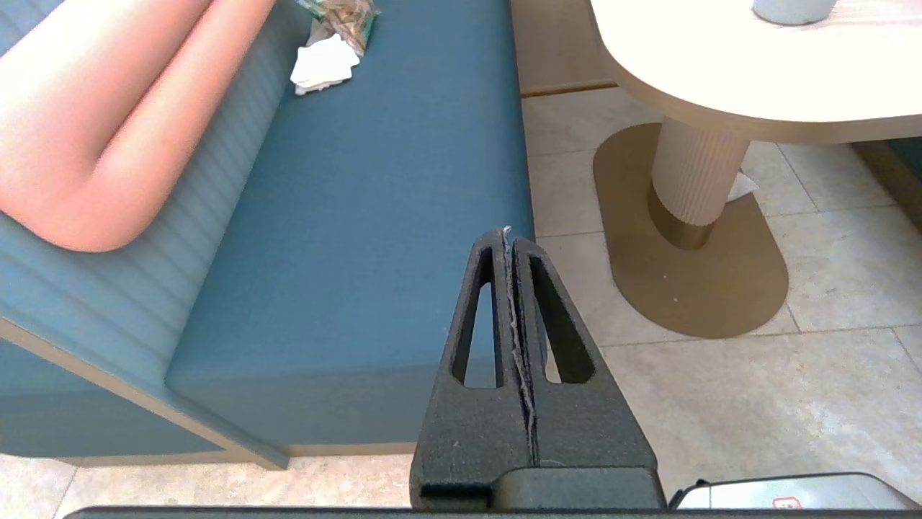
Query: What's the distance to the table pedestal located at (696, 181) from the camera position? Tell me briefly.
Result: It's 100.3 cm away.
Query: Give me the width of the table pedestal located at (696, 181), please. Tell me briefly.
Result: Roughly 40.2 cm.
